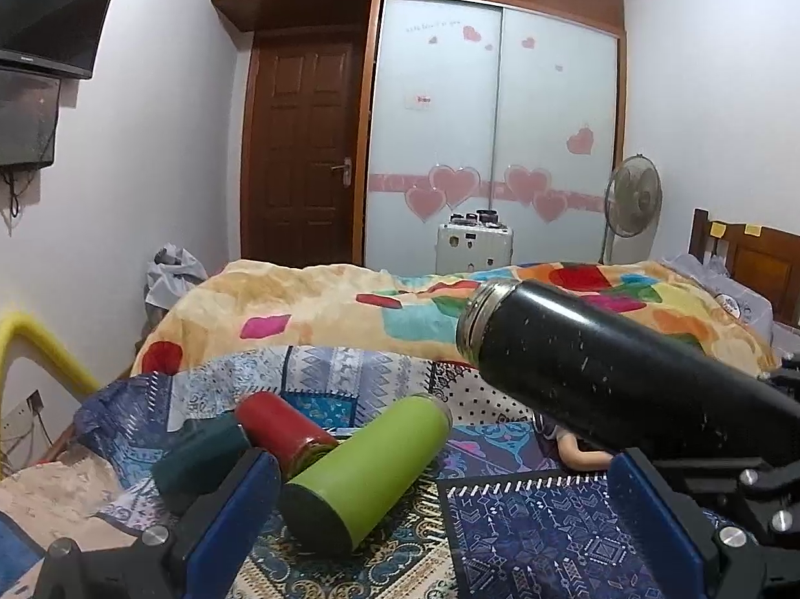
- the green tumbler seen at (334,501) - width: 59 mm.
